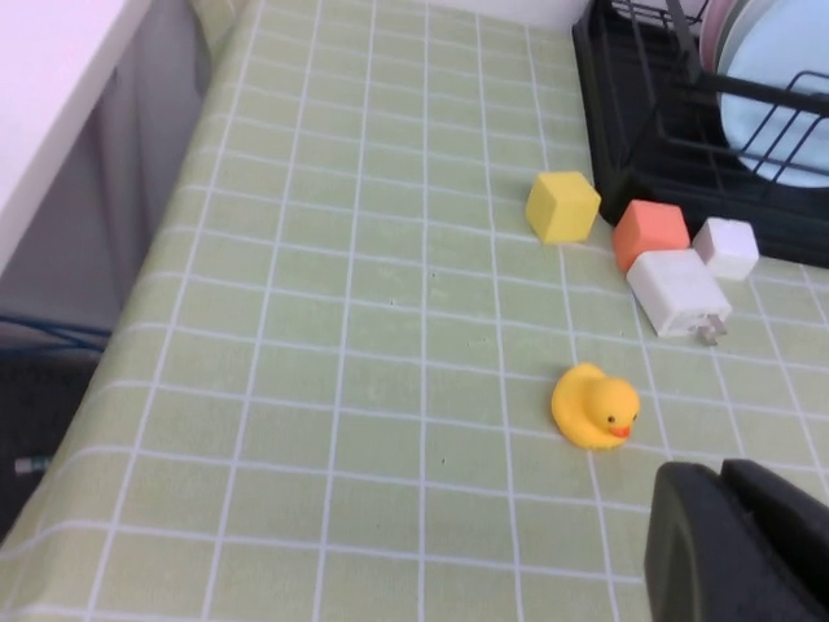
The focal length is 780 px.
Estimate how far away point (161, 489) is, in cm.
37.4
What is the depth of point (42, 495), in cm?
37.9
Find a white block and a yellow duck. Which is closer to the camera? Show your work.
White block: pixel (723, 242), depth ≈ 54.7 cm
Yellow duck: pixel (593, 404), depth ≈ 42.1 cm
Compare the depths: 42.1 < 54.7
Closer to the camera: yellow duck
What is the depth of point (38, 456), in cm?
112.6
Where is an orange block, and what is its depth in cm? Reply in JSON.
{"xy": [649, 226], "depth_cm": 53.0}
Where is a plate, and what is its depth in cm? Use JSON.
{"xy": [784, 44], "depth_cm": 60.5}
